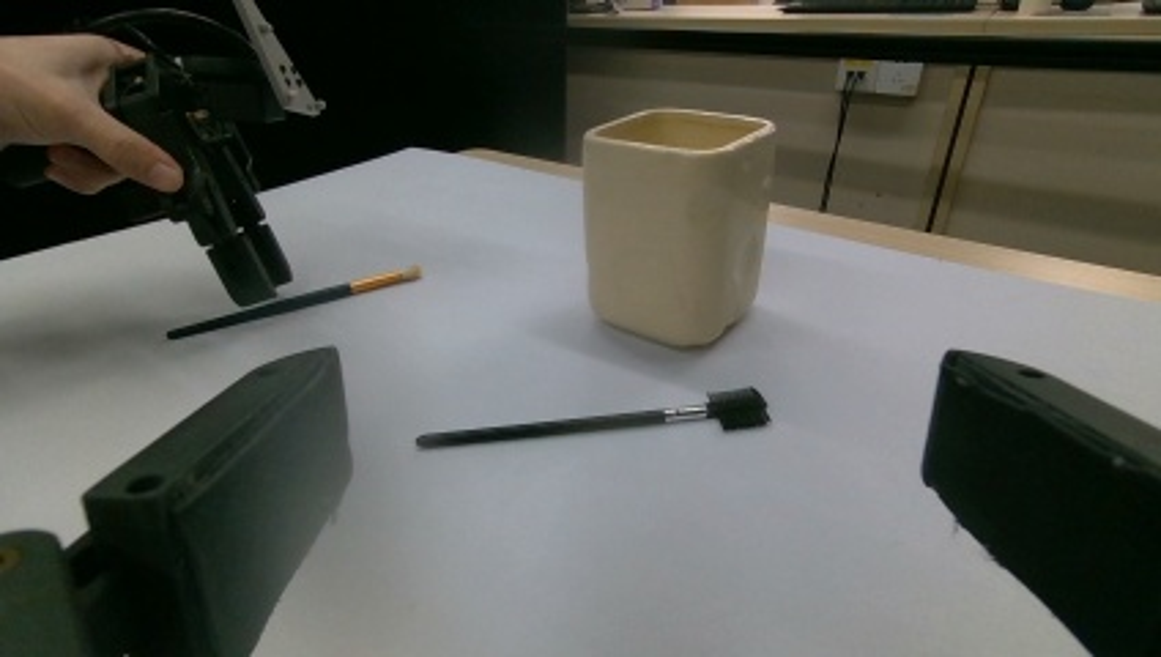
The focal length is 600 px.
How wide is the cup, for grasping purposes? 9.5 cm
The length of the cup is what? 13.8 cm
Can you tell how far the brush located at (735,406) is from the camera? 27.9 cm
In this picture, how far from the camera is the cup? 27.0 cm
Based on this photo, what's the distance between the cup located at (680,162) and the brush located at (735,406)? 11.6 cm
